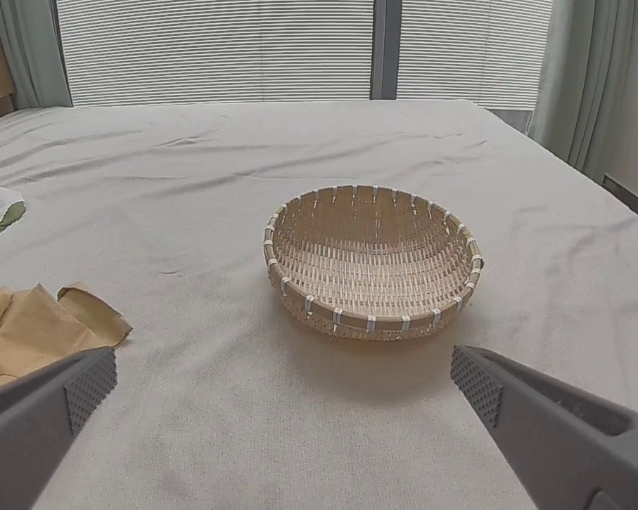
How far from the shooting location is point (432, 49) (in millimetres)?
1246

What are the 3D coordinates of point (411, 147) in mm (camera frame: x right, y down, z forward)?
(244, -268, 905)

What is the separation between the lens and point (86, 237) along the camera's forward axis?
0.558 metres

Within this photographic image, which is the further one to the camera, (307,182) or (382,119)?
(382,119)

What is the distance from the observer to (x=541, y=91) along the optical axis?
1.291 metres

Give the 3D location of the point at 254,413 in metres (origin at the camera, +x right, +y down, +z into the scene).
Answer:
(-0.059, 0.156, 0.351)

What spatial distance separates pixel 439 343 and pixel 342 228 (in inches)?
9.06

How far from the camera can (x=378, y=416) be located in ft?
1.153

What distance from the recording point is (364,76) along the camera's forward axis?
1.385 metres

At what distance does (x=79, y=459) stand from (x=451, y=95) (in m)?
1.562

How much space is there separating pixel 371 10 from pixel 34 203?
133.7 cm

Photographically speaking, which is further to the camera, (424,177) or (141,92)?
(141,92)

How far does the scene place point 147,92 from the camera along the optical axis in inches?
51.83

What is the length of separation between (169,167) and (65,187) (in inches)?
9.59

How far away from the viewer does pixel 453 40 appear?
1225 mm

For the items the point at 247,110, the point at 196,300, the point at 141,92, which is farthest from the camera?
the point at 141,92

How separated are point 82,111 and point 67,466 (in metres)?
1.339

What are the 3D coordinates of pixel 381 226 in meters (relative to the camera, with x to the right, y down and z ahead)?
(0.099, -0.043, 0.578)

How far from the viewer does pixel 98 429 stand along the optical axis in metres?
0.318

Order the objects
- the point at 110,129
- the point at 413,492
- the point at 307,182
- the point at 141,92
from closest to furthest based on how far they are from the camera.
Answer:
the point at 413,492
the point at 307,182
the point at 110,129
the point at 141,92

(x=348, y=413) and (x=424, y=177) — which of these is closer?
(x=348, y=413)

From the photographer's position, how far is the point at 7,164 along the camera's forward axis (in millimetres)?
764

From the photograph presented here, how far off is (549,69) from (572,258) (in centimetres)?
113.3
